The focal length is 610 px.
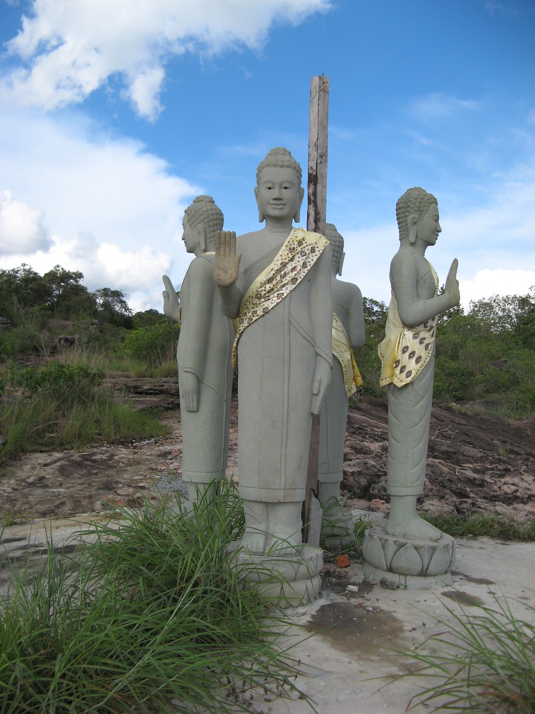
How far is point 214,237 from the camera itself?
432 centimetres

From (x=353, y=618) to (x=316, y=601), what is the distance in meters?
0.27

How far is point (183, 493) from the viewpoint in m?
6.54

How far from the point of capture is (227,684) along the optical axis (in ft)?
7.72

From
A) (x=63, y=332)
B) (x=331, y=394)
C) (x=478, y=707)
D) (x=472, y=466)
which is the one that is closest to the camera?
(x=478, y=707)

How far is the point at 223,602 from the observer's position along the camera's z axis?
294cm

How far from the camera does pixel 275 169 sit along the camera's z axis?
3.57 metres

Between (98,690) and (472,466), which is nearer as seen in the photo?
(98,690)

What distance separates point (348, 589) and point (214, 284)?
6.69 feet

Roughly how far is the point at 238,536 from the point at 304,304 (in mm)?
1541

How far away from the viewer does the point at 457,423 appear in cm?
1060

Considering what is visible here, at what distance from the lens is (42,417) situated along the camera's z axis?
754 centimetres

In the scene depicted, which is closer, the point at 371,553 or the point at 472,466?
the point at 371,553

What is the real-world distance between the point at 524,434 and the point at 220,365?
854cm

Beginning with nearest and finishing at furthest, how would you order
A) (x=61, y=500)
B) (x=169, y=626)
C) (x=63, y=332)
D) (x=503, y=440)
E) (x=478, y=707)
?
1. (x=478, y=707)
2. (x=169, y=626)
3. (x=61, y=500)
4. (x=503, y=440)
5. (x=63, y=332)

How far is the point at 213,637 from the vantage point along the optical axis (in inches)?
106

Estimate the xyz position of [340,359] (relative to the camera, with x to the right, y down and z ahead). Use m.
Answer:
(0.52, 0.02, 4.38)

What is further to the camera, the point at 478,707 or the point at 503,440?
the point at 503,440

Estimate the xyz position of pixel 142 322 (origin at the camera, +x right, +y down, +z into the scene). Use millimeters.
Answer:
(-4520, -1264, 22188)

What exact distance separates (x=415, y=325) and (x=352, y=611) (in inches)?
68.1

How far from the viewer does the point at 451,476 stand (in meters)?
7.53

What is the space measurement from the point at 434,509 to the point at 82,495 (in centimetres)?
352

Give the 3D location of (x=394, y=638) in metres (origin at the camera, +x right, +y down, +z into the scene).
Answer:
(0.61, 1.35, 2.94)
